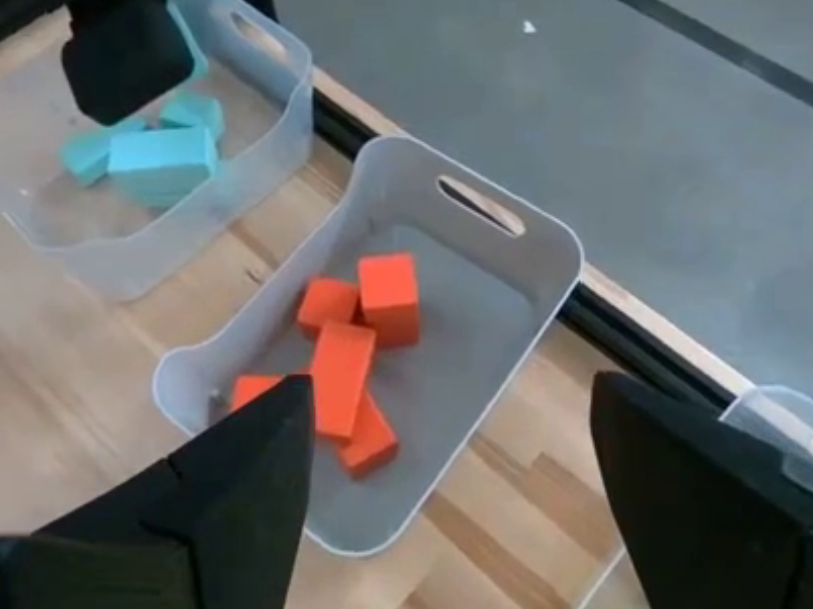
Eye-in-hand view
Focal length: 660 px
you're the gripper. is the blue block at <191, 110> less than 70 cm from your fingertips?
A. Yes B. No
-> A
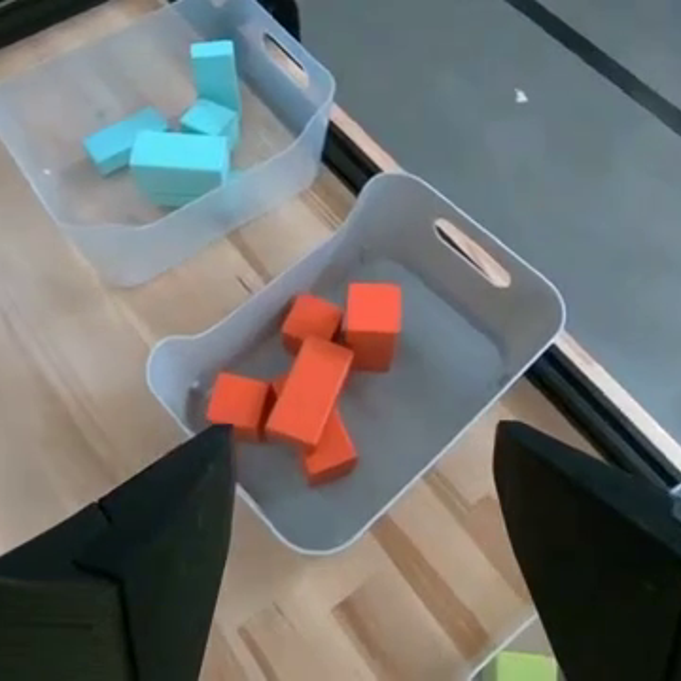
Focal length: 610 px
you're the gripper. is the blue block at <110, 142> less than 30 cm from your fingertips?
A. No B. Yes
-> A
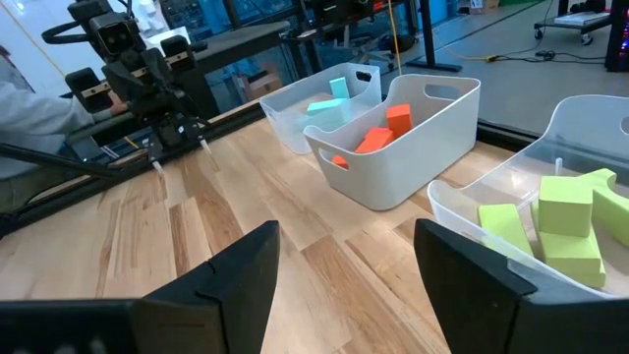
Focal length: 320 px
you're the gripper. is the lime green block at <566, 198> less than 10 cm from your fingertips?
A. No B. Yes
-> A
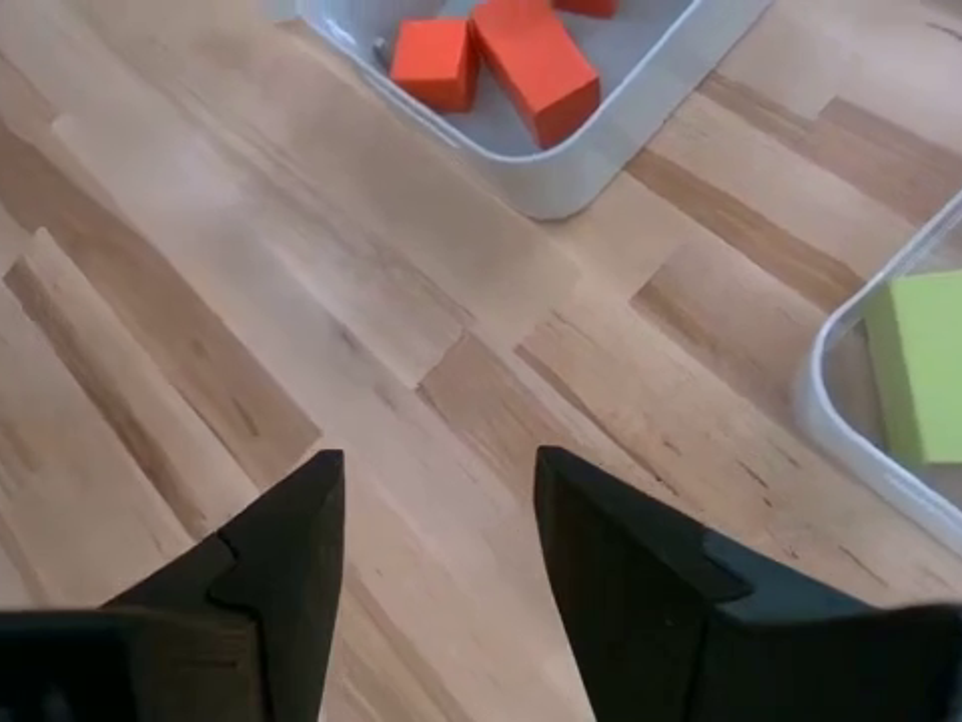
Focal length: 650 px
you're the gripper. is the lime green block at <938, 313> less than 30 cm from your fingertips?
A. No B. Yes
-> B
